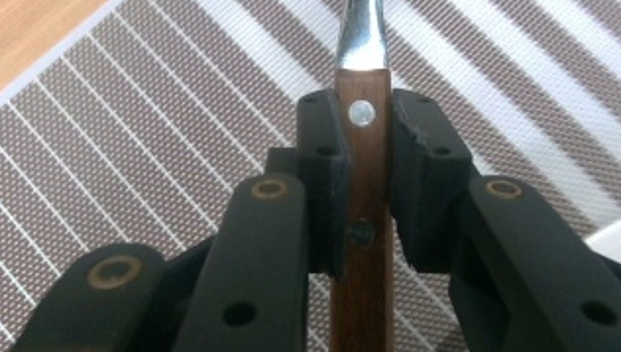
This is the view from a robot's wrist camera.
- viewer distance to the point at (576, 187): 5.6 inches.
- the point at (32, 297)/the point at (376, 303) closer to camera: The point at (376, 303).
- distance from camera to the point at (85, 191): 6.0 inches.
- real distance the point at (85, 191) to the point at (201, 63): 2.4 inches.
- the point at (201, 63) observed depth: 6.1 inches.
